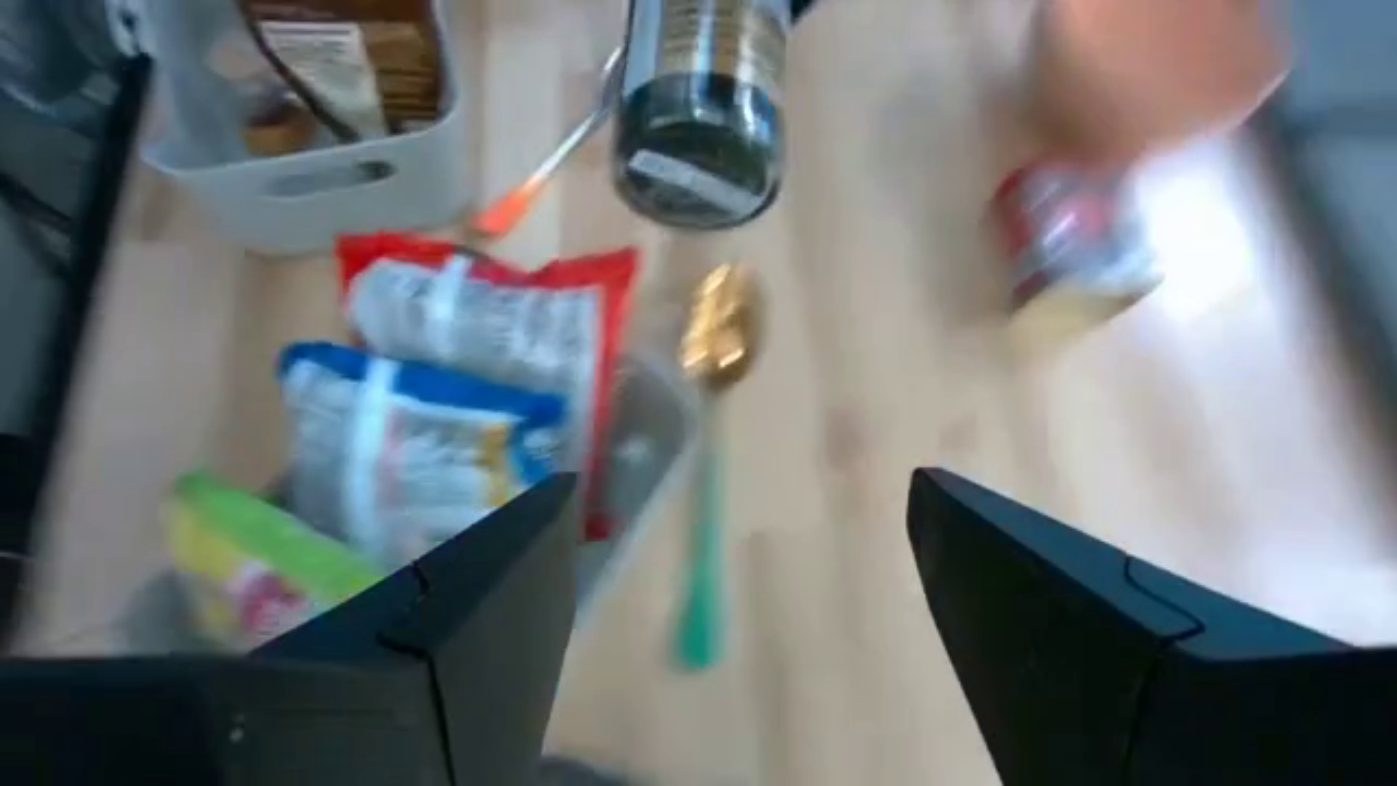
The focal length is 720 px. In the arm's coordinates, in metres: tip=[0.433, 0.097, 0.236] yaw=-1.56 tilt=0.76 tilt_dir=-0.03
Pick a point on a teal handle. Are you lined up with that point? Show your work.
Teal handle: at (701, 618)
Going straight down, the gripper lands at: (696, 630)
Gap right in the image ≈ 0.002 m
Gap up in the image ≈ 0.005 m
Image right, in the arm's axes = (cos(yaw), sin(yaw)) = (cos(-1.56), sin(-1.56)) = (0.011, -1.000)
Image up, in the arm's axes = (-sin(yaw), cos(yaw)) = (1.000, 0.011)
Move = gap right × image right + gap up × image up = 0.002 × (0.011, -1.000) + 0.005 × (1.000, 0.011) = (0.005, -0.002) m
New position = tip + move = (0.433, 0.097) + (0.005, -0.002) = (0.438, 0.095) m
Length of the move = √(0.005² + (-0.002)²) = 0.005 m
Lined up (within 0.02 m)? 0.005 < 0.02, so yes
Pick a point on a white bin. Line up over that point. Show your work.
White bin: at (380, 184)
Going straight down, the gripper lands at: (696, 630)
Gap right in the image ≈ -0.156 m
Gap up in the image ≈ 0.198 m
Image right, in the arm's axes = (cos(yaw), sin(yaw)) = (cos(-1.56), sin(-1.56)) = (0.011, -1.000)
Image up, in the arm's axes = (-sin(yaw), cos(yaw)) = (1.000, 0.011)
Move = gap right × image right + gap up × image up = -0.156 × (0.011, -1.000) + 0.198 × (1.000, 0.011) = (0.196, 0.158) m
New position = tip + move = (0.433, 0.097) + (0.196, 0.158) = (0.629, 0.255) m
Length of the move = √(0.196² + 0.158²) = 0.252 m
Lined up before moving (within 0.02 m)? 0.252 ≥ 0.02, so no
